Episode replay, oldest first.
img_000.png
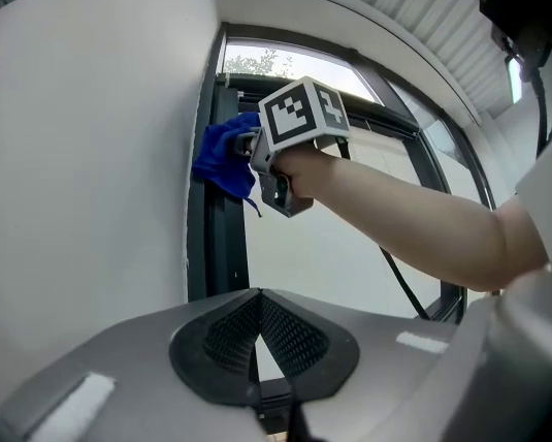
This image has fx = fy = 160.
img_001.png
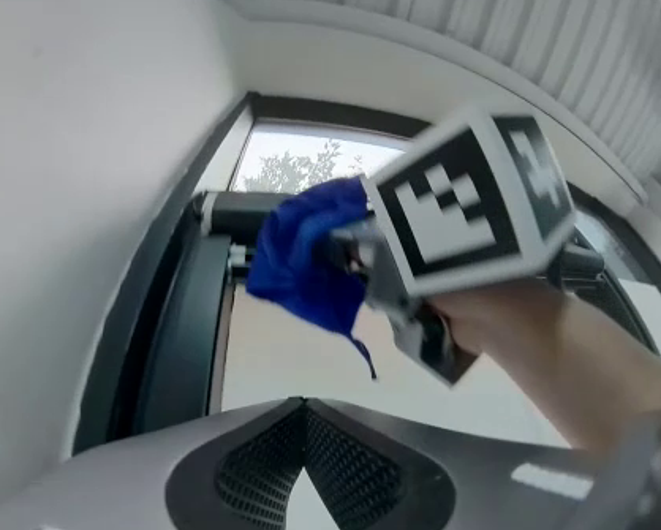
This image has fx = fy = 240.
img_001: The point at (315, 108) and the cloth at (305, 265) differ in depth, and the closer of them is the cloth at (305, 265).
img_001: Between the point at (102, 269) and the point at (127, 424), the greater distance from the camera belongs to the point at (102, 269).
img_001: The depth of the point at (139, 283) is 6.5 inches.
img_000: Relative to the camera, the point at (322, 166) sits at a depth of 6.9 inches.
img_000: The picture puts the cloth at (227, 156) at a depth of 8.8 inches.
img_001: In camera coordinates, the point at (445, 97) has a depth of 37.0 inches.
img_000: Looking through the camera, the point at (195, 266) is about 8.2 inches away.
